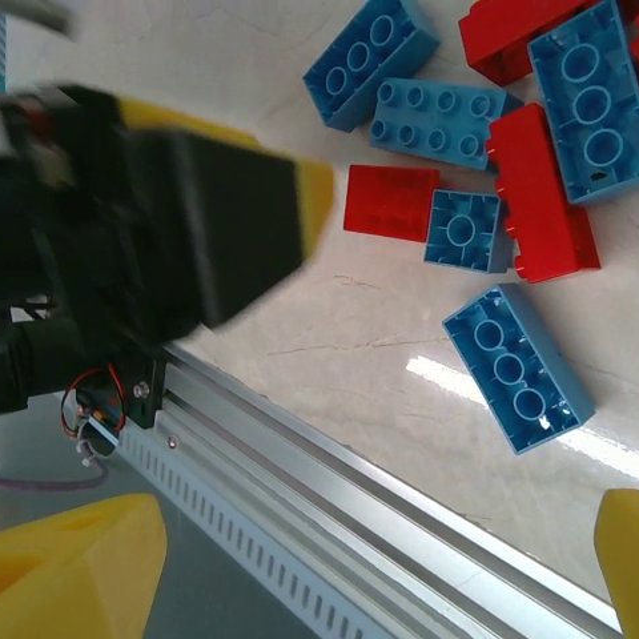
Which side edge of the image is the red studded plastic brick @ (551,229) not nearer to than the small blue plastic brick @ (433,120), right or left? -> Left.
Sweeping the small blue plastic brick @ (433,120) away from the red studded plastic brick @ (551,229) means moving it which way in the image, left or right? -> Left.
